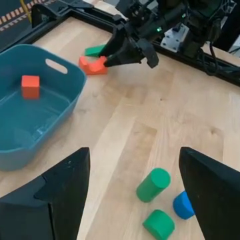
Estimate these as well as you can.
(1) how far is the red cube @ 30,86 off the gripper centerline, left or right?
[A] right 159 mm
[B] left 159 mm
Solution: [B]
(2) How far ahead of the fingertips is the red cube @ 30,86, measured along the gripper's pointing direction?
[A] 288 mm
[B] 137 mm
Solution: [A]
